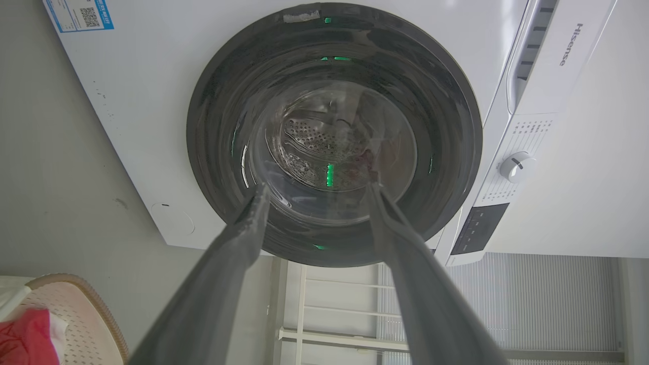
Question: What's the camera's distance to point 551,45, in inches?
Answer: Roughly 13.7 inches.

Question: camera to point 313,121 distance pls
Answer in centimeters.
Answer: Roughly 48.1 centimeters.

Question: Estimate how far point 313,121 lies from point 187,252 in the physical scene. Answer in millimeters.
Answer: Roughly 650 millimeters.

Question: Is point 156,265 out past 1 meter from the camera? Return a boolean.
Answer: False

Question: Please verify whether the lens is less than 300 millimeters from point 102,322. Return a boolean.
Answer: False

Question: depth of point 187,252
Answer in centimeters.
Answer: Roughly 81.1 centimeters.

